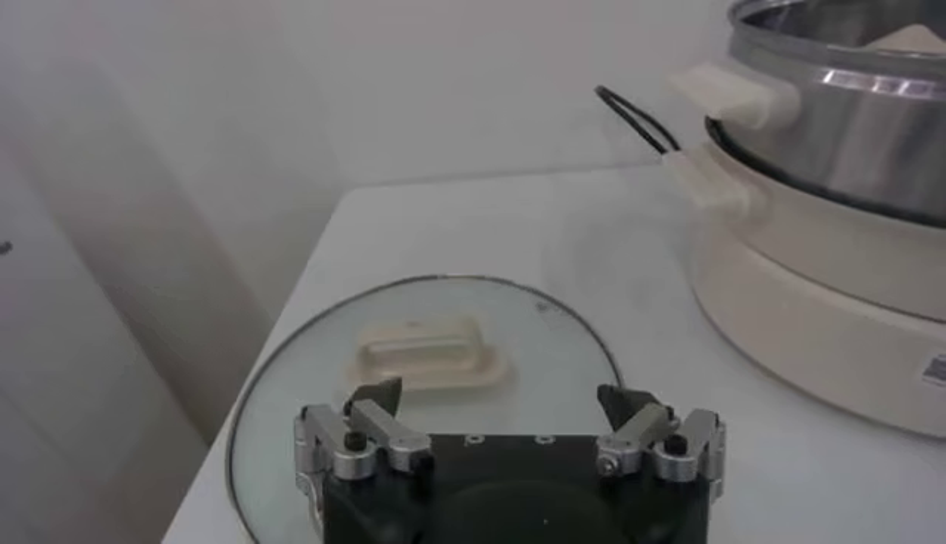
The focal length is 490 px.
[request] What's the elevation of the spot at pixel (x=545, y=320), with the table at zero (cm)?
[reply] It's 0.0 centimeters up.
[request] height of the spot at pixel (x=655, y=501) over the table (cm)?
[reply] It's 17.1 centimeters up.
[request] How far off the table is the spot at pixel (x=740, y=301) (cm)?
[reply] It's 4.7 centimeters up.
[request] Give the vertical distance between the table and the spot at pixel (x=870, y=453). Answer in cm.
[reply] It's 0.0 centimeters up.
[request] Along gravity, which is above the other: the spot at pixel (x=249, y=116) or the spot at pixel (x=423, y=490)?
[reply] The spot at pixel (x=423, y=490) is higher.
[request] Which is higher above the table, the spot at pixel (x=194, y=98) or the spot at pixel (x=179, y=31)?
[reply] The spot at pixel (x=179, y=31) is higher.
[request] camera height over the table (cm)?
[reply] It's 28.9 centimeters up.
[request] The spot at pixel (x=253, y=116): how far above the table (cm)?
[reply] Its height is 10.5 centimeters.
